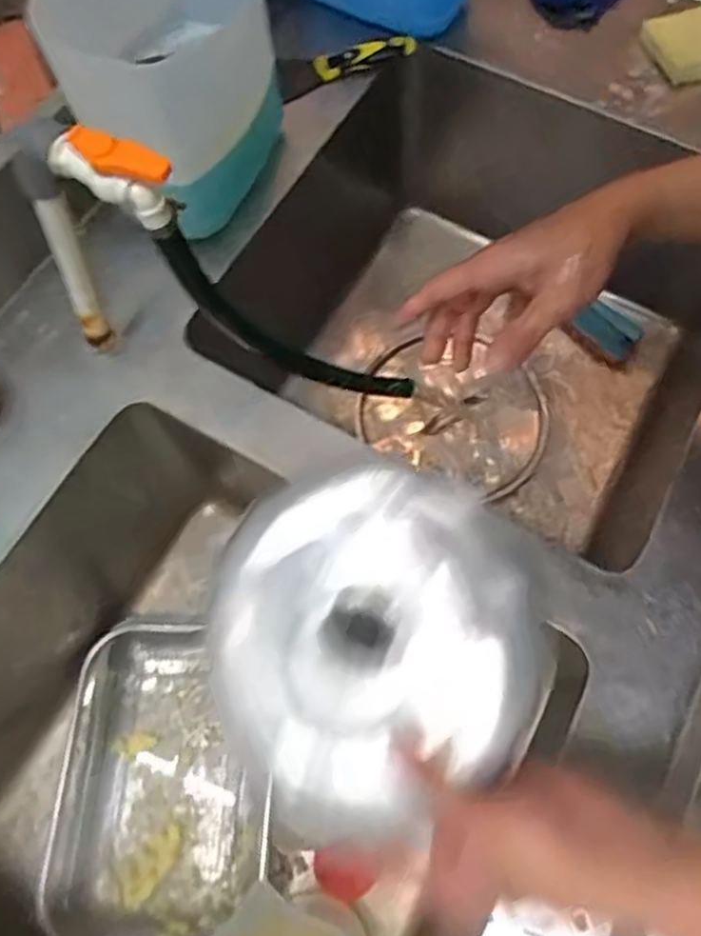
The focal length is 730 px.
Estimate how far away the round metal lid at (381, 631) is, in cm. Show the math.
Opposite edges: (383, 459), (383, 846)
Actual size ≈ 23.1 cm
Size in the image = 846 − 459 = 387 px
Distance from the camera = focal length × actual size / size in the image = 730 × 23.1 / 387 = 43.6 cm
